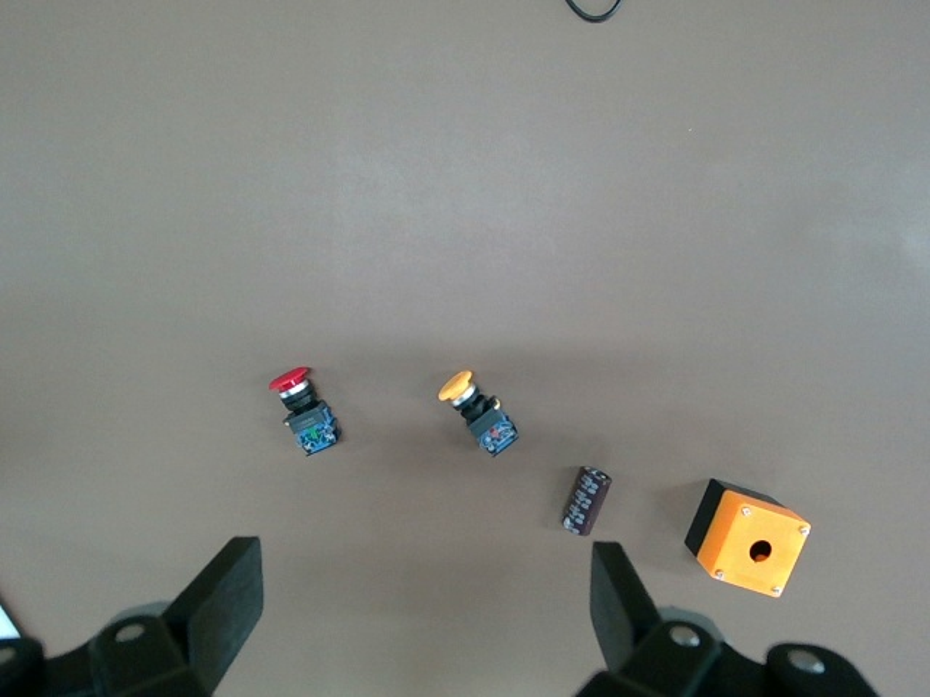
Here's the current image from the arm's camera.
Operator: The red-capped button @ (292, 378) stays where it is. Does the small dark component @ (589, 492) need to be moved left or right to reach it? Answer in JSON.
Robot: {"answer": "left"}
Operator: Judging by the image, which way, down or up, should the red-capped button @ (292, 378) go to reach the small dark component @ (589, 492)? Answer in JSON.
Robot: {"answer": "down"}
